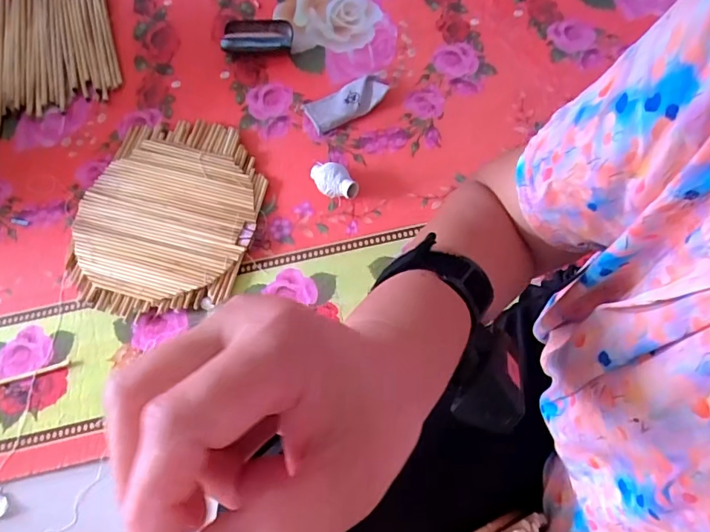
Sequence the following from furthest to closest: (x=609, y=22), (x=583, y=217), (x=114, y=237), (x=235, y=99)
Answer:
1. (x=609, y=22)
2. (x=235, y=99)
3. (x=114, y=237)
4. (x=583, y=217)

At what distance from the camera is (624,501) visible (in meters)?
0.301

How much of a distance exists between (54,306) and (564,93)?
106.8cm

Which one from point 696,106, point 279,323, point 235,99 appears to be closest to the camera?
point 279,323

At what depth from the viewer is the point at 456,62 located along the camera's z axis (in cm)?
105.7

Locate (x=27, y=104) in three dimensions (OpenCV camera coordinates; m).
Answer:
(-0.697, -0.344, 1.009)

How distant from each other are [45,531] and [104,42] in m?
0.967

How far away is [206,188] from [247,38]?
0.334 m

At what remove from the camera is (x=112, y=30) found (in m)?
1.084

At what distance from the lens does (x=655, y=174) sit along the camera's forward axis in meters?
0.238

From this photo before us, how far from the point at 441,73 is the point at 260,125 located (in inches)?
15.43

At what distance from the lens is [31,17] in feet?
3.632

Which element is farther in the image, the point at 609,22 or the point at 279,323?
the point at 609,22

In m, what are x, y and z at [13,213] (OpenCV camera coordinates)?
(-0.656, -0.101, 0.908)

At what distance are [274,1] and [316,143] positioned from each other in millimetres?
359

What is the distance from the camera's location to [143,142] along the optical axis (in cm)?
92.5

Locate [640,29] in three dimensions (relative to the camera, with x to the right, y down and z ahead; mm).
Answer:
(662, -551, 1169)

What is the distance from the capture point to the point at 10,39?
1088 mm

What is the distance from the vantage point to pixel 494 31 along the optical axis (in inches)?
43.15

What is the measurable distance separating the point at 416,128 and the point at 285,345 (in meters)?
0.907

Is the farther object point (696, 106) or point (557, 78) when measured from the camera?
point (557, 78)

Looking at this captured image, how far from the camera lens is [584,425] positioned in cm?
31.3

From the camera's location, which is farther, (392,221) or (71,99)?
(71,99)
